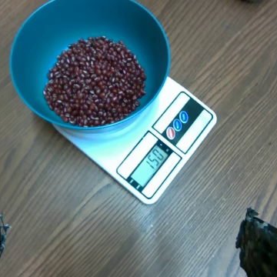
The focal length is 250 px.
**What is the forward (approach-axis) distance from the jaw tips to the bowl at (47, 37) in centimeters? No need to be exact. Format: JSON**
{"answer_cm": 25}

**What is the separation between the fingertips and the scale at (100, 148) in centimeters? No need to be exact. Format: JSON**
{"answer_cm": 22}

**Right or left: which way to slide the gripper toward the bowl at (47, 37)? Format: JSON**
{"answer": "left"}

